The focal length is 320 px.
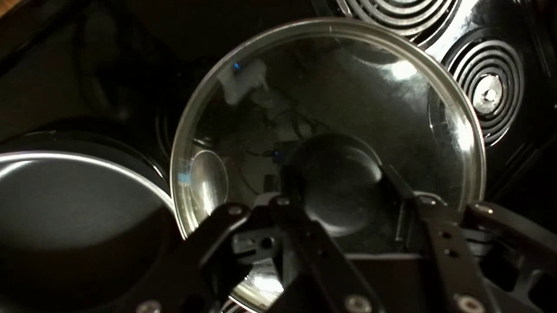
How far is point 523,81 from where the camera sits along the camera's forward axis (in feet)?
1.503

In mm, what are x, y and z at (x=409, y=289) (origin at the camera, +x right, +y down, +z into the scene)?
(34, 35, 85)

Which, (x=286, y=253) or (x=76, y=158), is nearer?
(x=286, y=253)

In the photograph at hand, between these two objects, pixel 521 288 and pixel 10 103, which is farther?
pixel 10 103

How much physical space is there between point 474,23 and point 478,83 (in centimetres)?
7.7

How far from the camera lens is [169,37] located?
29.5 cm

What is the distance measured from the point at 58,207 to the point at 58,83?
0.107 metres

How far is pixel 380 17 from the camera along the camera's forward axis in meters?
0.358

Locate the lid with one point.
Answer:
(330,87)

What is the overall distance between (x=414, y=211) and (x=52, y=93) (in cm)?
29.5

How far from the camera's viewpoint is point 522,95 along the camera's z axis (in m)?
0.466

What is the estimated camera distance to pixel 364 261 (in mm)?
96

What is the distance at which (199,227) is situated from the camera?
110 mm

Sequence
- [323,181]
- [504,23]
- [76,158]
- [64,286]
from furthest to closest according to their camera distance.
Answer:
1. [504,23]
2. [64,286]
3. [76,158]
4. [323,181]

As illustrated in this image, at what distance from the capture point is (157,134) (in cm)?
31.1

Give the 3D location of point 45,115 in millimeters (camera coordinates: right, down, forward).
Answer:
(-201, -36, 273)

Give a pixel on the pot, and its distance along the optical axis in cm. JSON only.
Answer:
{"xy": [73, 204], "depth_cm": 28.4}

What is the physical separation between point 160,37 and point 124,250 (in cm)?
20.5

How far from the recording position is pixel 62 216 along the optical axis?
0.928 feet
